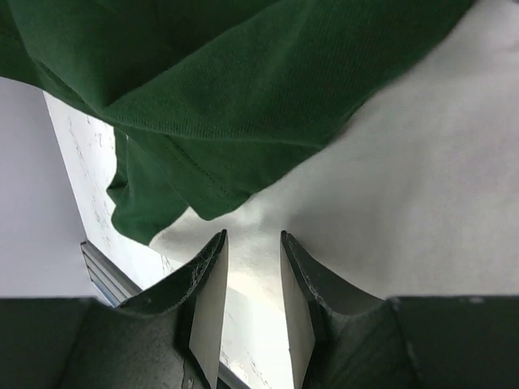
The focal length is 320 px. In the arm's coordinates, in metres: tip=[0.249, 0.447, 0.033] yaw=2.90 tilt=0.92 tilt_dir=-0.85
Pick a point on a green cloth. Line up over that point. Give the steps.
Green cloth: at (219, 92)
Going straight down, the gripper lands at: (278, 227)
Offset right in the image ~ 0.013 m, after correcting for the viewing angle (in raw pixels, the point is left of the landing spot)
Offset up in the image ~ 0.068 m
Image right, in the arm's axes = (cos(yaw), sin(yaw)) = (cos(2.90), sin(2.90)) = (-0.971, 0.239)
Image up, in the arm's axes = (-sin(yaw), cos(yaw)) = (-0.239, -0.971)
Move = offset right * image right + offset up * image up = 0.013 * (-0.971, 0.239) + 0.068 * (-0.239, -0.971) = (-0.029, -0.063) m
New position = tip + move = (0.249, 0.447) + (-0.029, -0.063) = (0.220, 0.384) m
Distance to move = sqrt((-0.029)**2 + (-0.063)**2) = 0.069 m
Lined up before the move (within 0.02 m)? 0.069 >= 0.02, so no
